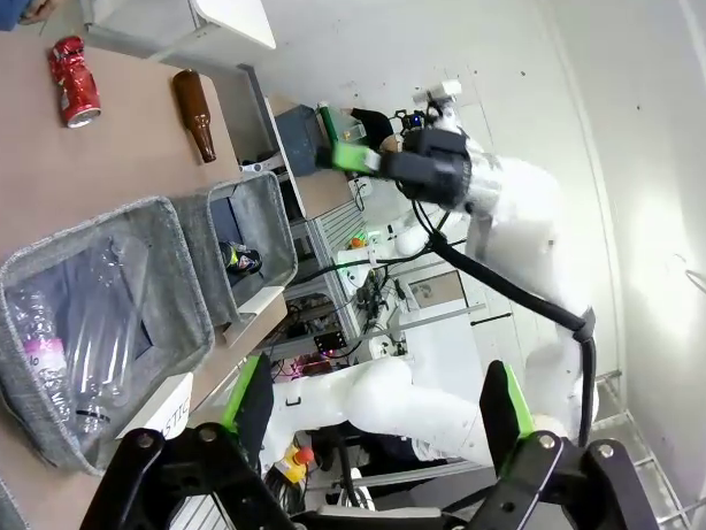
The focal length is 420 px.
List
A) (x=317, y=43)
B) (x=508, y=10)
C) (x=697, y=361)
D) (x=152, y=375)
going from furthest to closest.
(x=317, y=43) > (x=508, y=10) > (x=697, y=361) > (x=152, y=375)

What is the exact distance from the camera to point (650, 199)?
215.9cm

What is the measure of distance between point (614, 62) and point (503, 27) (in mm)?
1039

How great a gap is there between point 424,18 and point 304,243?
217.2cm

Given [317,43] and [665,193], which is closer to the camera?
[665,193]

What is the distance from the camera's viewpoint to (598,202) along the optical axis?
295.5cm

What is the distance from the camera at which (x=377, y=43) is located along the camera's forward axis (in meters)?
2.995

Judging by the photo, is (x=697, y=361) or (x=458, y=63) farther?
(x=458, y=63)

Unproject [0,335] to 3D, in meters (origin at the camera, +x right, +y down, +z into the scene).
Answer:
(-0.292, 0.057, 0.253)

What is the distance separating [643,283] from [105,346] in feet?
10.530

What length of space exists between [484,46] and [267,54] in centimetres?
179.3

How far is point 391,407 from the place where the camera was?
2.469 ft

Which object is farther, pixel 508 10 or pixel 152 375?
pixel 508 10

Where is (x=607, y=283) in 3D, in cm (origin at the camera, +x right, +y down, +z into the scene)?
(219.8, 15.3, 313.7)

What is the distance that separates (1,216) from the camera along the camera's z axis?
1.128 ft

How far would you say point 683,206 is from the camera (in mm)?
1778

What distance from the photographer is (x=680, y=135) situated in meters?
1.615

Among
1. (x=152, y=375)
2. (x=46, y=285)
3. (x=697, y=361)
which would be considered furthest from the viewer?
(x=697, y=361)

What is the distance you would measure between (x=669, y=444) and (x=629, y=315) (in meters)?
1.135

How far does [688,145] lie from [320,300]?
2084 mm

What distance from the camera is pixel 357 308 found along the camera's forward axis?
205.9 centimetres

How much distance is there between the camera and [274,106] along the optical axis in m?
1.705

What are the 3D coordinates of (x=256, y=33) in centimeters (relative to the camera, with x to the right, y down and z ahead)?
(-32.9, -79.8, 126.1)
